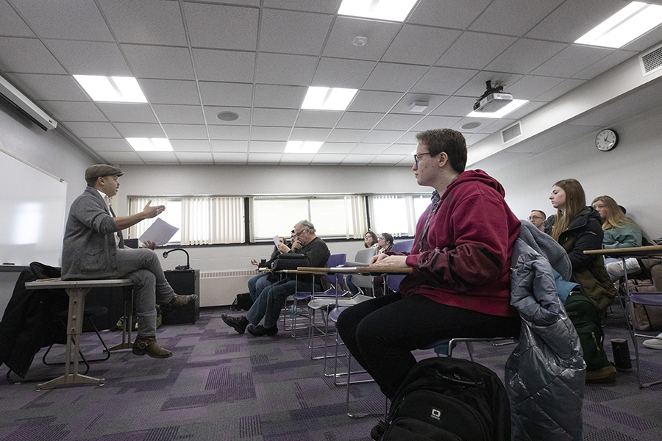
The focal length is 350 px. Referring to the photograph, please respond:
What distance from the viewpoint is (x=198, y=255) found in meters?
6.30

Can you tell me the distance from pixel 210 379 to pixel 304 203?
16.5ft

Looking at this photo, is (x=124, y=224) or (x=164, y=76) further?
(x=164, y=76)

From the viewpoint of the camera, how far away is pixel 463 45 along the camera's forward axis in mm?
3299

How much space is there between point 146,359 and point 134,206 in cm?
436

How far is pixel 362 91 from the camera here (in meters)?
4.11

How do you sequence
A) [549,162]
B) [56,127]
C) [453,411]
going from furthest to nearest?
[549,162] → [56,127] → [453,411]

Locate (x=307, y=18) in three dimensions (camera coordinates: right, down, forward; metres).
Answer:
(-0.19, -1.66, 2.83)

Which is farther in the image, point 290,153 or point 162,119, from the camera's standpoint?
point 290,153

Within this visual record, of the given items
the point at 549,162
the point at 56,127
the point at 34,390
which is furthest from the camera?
the point at 549,162

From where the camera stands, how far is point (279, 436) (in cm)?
145

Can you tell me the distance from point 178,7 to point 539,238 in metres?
2.90

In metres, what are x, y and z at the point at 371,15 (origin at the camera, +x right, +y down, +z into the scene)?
(0.34, -1.70, 2.86)

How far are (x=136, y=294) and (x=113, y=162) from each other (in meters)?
4.67

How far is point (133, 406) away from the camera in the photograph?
5.97 feet

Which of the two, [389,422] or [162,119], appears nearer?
[389,422]

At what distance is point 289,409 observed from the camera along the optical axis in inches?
67.8

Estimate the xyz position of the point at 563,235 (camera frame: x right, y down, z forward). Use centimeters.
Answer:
(160, 10, 238)

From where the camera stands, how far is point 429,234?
127cm

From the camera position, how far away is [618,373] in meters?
2.04

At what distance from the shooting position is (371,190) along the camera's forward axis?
7.16 meters

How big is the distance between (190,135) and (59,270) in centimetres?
292

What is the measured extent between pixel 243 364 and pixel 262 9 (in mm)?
2727
